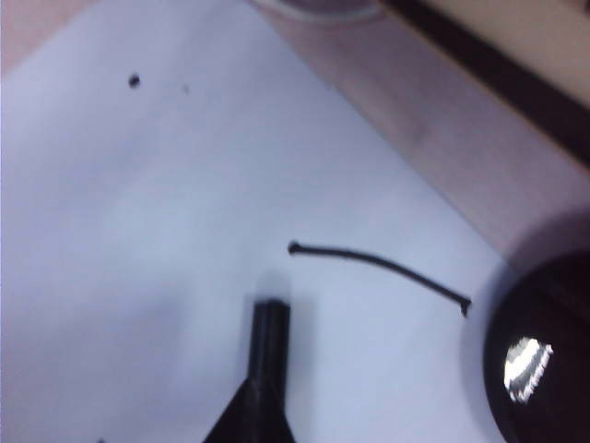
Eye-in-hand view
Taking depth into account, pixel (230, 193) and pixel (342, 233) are 0.051 metres apart.
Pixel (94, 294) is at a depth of 0.176 metres.
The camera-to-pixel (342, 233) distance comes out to 0.179 metres.
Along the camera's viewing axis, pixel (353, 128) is 0.183 metres out.
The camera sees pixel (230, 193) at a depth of 0.180 metres.
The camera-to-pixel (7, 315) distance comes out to 0.175 metres.
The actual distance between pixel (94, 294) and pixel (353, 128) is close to 0.131 metres.
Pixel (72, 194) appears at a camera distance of 0.180 metres.
